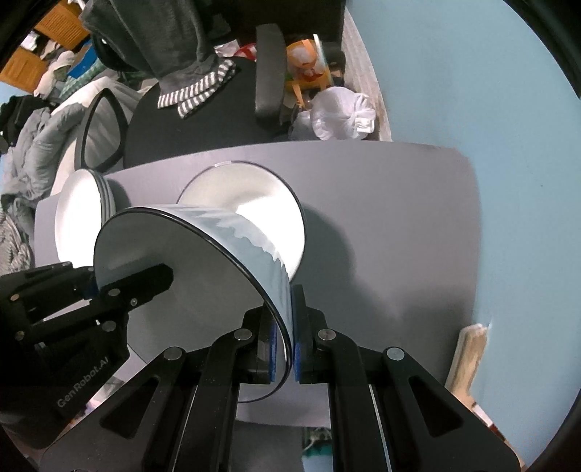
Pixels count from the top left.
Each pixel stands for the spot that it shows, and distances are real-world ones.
[INFO] spatial distance pixel x=420, y=309 to pixel x=115, y=89: 137.3 cm
[INFO] spatial distance pixel x=446, y=277 to pixel x=147, y=370: 27.8 cm
[INFO] spatial distance pixel x=304, y=78 to pixel x=343, y=127: 23.7 cm
